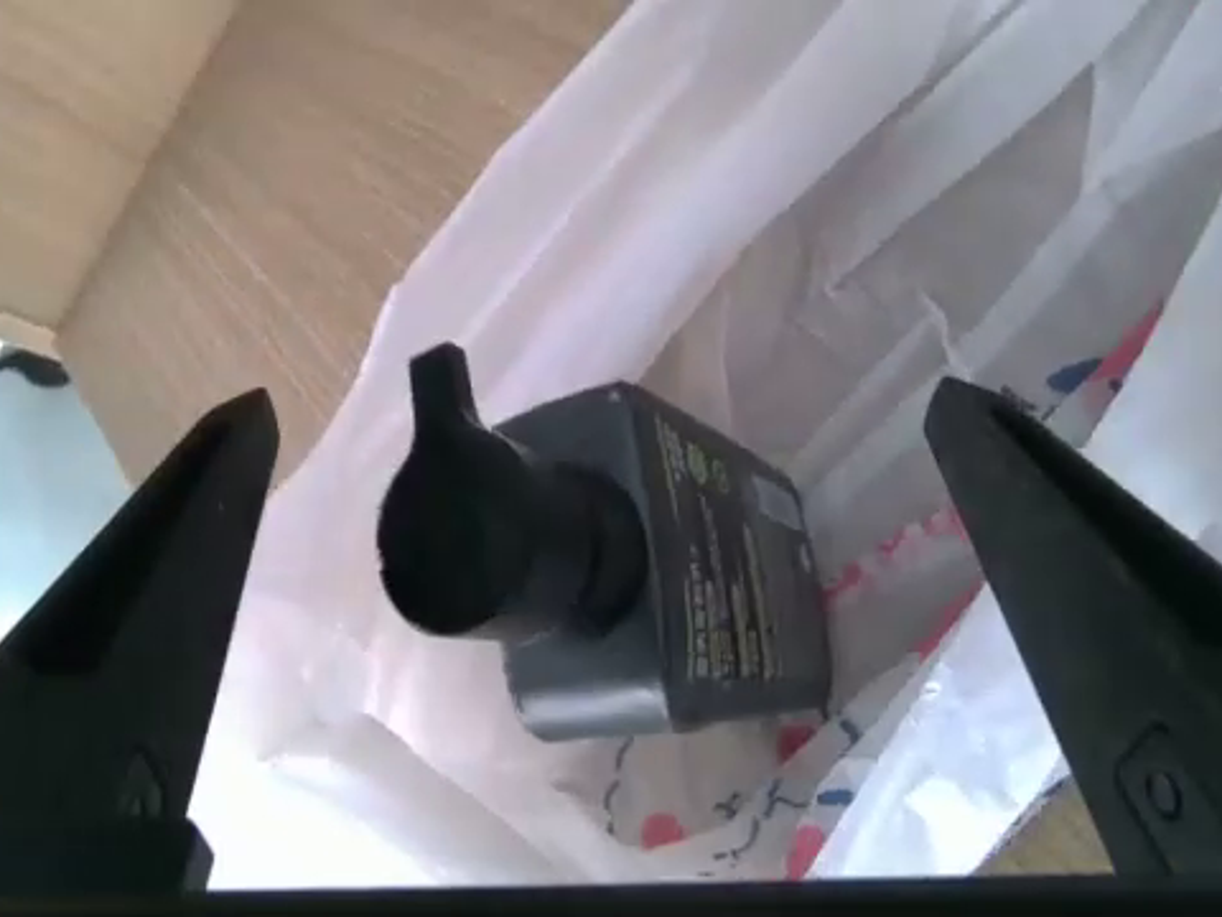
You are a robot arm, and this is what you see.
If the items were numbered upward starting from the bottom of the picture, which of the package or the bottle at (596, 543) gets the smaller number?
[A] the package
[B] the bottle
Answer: B
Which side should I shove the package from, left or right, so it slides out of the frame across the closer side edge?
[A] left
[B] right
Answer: A
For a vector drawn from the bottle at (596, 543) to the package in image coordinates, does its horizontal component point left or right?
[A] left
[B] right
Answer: B
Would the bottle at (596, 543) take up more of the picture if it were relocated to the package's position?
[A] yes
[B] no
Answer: B
